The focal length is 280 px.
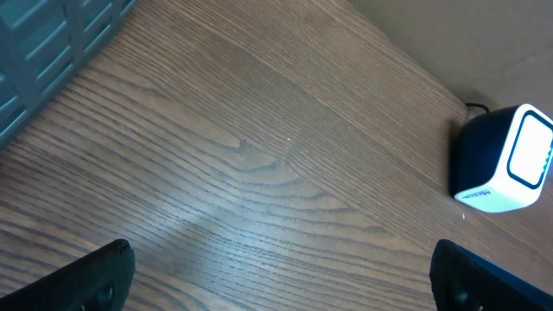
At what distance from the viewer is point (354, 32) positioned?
364mm

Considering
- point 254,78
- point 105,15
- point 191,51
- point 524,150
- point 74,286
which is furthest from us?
point 524,150

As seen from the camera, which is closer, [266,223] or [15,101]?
[15,101]

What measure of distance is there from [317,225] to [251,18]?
223 mm

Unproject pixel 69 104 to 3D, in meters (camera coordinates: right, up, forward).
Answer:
(-0.151, 0.038, 0.201)

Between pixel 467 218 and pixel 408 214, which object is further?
pixel 467 218

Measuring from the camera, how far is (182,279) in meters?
0.208

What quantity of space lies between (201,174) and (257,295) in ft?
0.356

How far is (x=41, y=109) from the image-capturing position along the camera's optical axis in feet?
0.620

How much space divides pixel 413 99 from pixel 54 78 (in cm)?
39.0

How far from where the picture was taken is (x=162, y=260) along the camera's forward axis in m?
0.204

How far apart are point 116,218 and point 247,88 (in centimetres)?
15.8

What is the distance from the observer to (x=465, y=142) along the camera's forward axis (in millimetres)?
375

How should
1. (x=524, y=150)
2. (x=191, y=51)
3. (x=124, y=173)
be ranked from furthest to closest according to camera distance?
(x=524, y=150), (x=191, y=51), (x=124, y=173)

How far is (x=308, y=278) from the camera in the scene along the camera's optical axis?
253 millimetres

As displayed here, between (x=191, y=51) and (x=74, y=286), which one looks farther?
(x=191, y=51)

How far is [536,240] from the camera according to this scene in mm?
441

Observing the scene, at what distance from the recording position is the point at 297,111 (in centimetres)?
29.2

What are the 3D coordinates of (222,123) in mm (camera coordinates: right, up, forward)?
(-49, 29, 252)

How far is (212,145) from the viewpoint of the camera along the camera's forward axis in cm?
24.3

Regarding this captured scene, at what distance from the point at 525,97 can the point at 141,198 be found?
506 mm

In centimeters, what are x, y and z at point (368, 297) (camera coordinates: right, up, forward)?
(9.0, -14.0, 27.7)

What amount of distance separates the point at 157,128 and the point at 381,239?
24.9 cm
